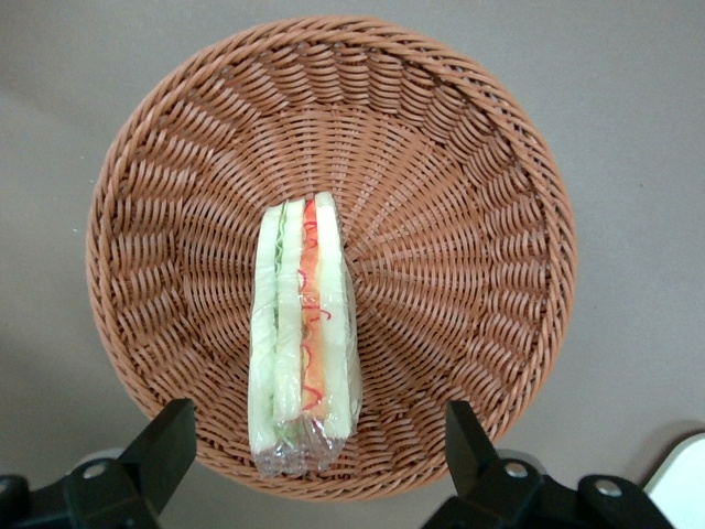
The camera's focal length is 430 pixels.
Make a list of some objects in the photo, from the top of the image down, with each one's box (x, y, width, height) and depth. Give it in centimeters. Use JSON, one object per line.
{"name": "brown wicker basket", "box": [87, 18, 489, 482], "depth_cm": 28.5}
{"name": "wrapped sandwich", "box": [248, 193, 113, 283], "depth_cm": 19.9}

